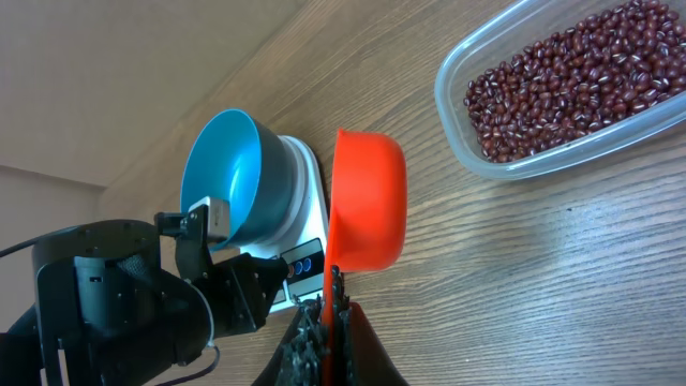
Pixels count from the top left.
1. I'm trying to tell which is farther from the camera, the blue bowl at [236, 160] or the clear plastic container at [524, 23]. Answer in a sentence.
The blue bowl is further.
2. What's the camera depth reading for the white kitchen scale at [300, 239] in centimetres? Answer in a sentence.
Its depth is about 40.4 centimeters.
